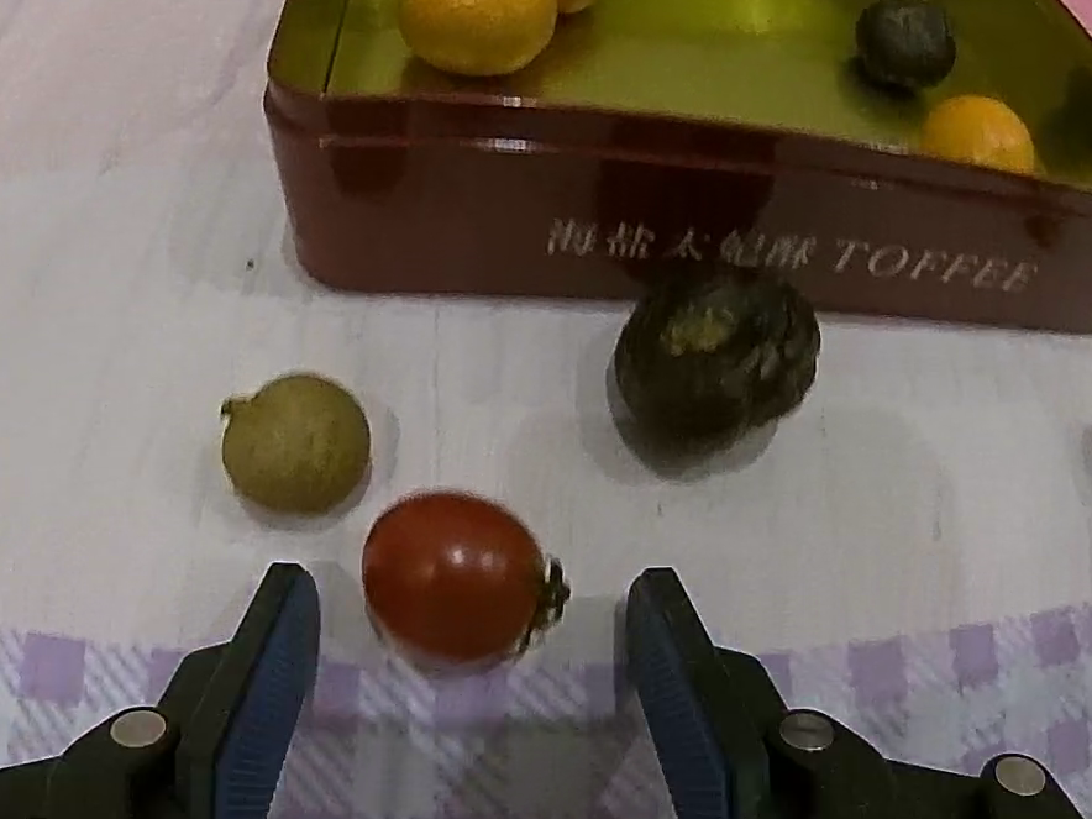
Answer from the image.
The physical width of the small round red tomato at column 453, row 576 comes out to 3.0 centimeters.
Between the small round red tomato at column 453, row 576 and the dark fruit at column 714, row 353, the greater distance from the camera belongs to the dark fruit.
